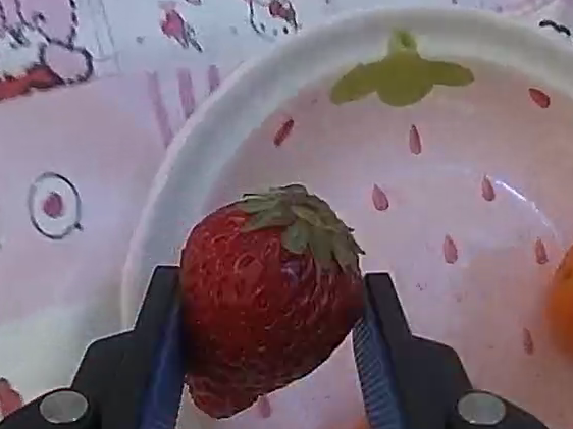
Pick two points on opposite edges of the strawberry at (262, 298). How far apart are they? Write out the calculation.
True span ≈ 3.3 cm
Edge pixels: (214, 212), (305, 374)
Span in the image = √((305 - 214)² + (374 - 212)²) = 186 px
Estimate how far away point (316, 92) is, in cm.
19.1
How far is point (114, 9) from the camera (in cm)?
18.9
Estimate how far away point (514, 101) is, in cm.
20.7
